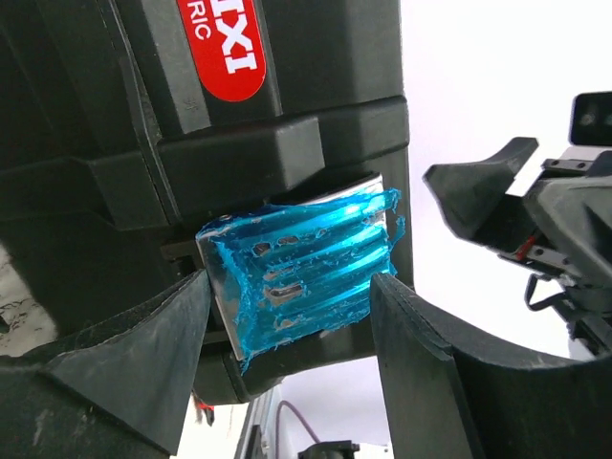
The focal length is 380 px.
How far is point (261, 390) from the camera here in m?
0.204

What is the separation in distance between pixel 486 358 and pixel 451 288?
0.701 metres

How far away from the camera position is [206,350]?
0.610 ft

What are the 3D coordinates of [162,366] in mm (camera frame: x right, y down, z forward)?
(-38, 35, 97)

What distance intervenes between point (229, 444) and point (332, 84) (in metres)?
0.462

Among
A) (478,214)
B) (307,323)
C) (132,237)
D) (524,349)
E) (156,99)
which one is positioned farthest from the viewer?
(478,214)

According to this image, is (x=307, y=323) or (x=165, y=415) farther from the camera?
(x=307, y=323)

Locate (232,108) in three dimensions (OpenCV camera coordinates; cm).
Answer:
(-3.0, -4.9, 14.6)

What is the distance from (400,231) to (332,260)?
0.049 metres

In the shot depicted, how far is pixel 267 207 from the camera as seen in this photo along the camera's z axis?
0.153 metres

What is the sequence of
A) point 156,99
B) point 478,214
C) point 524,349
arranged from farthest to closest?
point 478,214
point 156,99
point 524,349

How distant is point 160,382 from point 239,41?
0.117m

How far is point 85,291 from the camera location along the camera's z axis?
20.3 cm

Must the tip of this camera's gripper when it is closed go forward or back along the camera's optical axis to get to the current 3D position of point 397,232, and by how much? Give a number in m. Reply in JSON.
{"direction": "forward", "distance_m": 0.037}

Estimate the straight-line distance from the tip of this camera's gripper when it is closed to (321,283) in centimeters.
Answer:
1.6

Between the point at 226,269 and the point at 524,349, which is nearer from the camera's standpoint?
the point at 524,349

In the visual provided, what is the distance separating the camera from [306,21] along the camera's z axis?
0.139 meters

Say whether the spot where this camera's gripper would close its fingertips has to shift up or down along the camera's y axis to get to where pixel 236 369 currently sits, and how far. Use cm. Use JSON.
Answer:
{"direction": "down", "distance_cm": 5.1}

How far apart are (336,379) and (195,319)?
2.402ft

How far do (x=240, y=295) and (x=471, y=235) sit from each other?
0.221m

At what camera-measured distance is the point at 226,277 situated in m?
0.152

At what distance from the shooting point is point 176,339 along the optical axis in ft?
0.352

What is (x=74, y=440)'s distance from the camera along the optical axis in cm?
6.4

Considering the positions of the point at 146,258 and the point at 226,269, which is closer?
the point at 226,269

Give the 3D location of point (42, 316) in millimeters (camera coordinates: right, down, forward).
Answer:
(-148, 46, 206)

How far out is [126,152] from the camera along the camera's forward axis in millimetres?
137

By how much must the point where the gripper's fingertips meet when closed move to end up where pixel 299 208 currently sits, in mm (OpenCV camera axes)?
(3, -29, 1)
